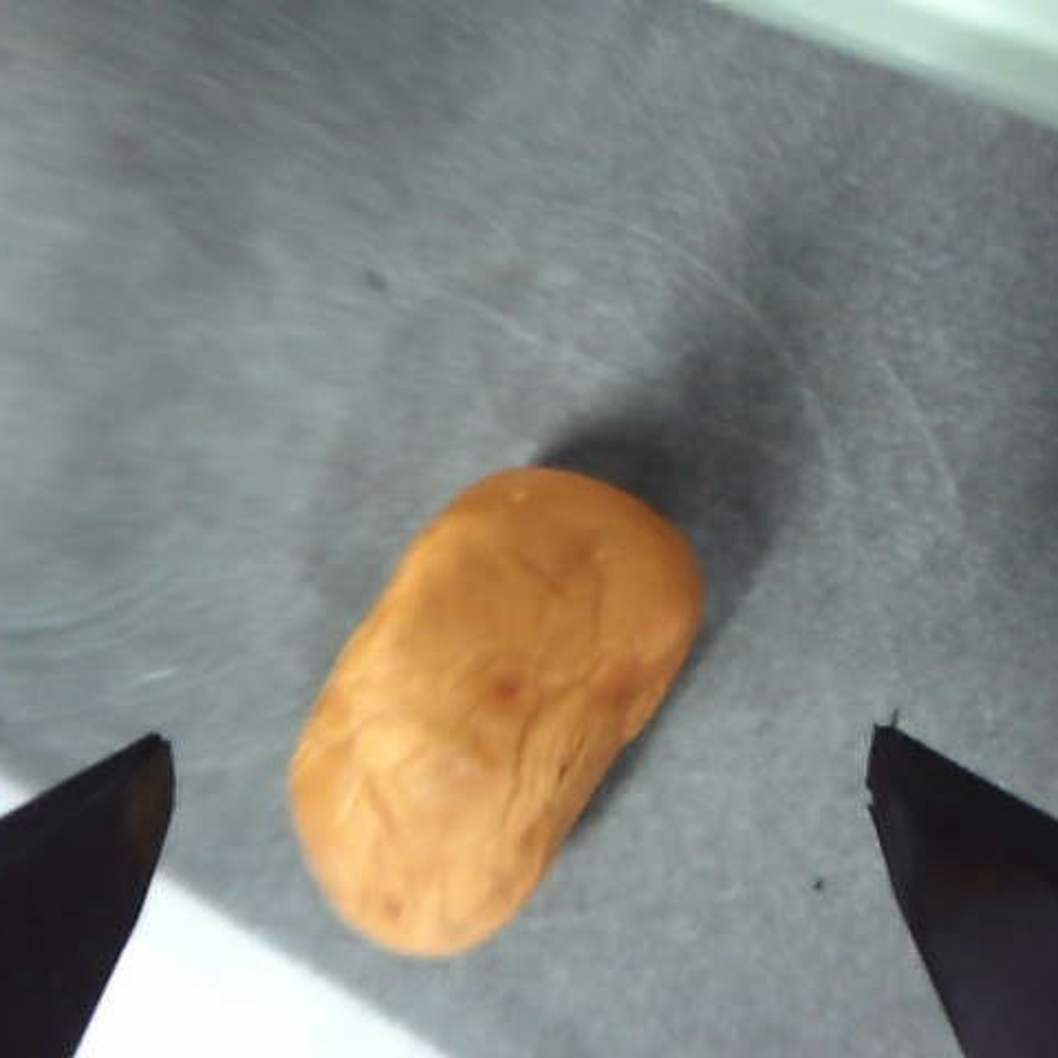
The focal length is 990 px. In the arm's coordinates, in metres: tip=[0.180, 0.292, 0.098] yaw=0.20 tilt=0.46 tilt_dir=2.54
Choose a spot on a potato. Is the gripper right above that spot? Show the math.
Potato: pixel (499, 702)
Going straight down, the gripper lands at: (585, 716)
Error right in the image ≈ -0.013 m
Error up in the image ≈ 0.002 m
Image right, in the arm's axes = (cos(yaw), sin(yaw)) = (cos(0.20), sin(0.20)) = (0.980, 0.199)
Image up, in the arm's axes = (-sin(yaw), cos(yaw)) = (-0.199, 0.980)
Move = error right · image right + error up · image up = -0.013 · (0.980, 0.199) + 0.002 · (-0.199, 0.980) = (-0.013, -0.001) m
New position = tip + move = (0.180, 0.292) + (-0.013, -0.001) = (0.167, 0.291) m
Distance to move = √((-0.013)² + (-0.001)²) = 0.013 m
Lined up (within 0.02 m)? 0.013 < 0.02, so yes
